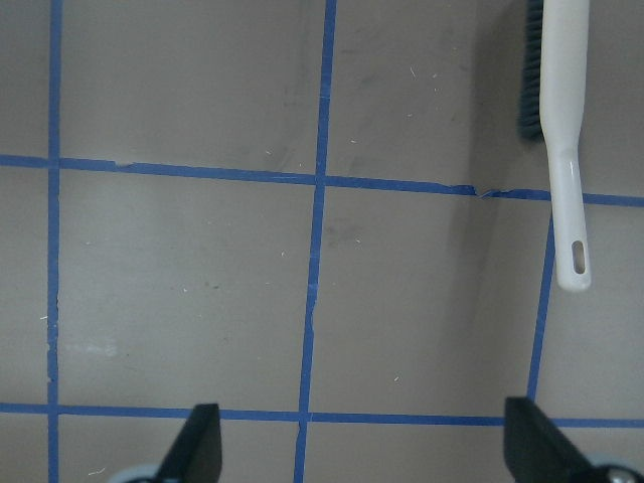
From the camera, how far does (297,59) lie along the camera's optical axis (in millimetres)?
427

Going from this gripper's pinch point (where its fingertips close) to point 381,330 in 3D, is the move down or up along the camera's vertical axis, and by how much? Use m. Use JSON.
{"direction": "down", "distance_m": 0.030}

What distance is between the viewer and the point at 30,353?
0.445 m

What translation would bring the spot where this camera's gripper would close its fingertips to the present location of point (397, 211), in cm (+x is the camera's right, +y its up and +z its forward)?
(6.0, 8.8, 29.3)

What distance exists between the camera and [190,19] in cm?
41.5

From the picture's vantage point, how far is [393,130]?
442 mm

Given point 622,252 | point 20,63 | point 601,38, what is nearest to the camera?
point 20,63

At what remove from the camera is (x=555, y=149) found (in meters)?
0.400

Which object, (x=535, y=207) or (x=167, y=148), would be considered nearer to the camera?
(x=167, y=148)

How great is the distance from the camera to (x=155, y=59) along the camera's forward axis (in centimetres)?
41.7

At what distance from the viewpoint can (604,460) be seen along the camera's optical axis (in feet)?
1.663

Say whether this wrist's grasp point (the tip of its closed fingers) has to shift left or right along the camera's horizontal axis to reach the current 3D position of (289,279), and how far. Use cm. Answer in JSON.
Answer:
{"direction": "left", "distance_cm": 4.5}

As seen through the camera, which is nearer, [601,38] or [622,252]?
[601,38]

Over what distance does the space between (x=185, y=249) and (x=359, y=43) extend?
25.1cm

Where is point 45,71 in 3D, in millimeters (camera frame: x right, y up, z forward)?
(-246, 152, 412)

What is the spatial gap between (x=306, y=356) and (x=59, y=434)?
25.4 centimetres

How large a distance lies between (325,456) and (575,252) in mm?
312

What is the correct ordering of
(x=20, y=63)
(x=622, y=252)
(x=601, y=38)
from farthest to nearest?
(x=622, y=252)
(x=601, y=38)
(x=20, y=63)

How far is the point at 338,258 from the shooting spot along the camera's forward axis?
1.492ft

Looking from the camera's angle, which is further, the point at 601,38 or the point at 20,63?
the point at 601,38

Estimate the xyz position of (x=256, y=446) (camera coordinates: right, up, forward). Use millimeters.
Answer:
(-68, -207, 475)

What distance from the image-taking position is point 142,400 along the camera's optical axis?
18.10 inches

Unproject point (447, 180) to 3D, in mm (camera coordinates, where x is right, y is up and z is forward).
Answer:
(120, 61, 453)

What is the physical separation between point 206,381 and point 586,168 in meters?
0.430

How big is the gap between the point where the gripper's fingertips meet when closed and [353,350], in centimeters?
31.3

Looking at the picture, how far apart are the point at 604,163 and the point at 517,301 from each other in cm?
16.1

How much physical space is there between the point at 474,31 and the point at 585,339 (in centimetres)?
33.0
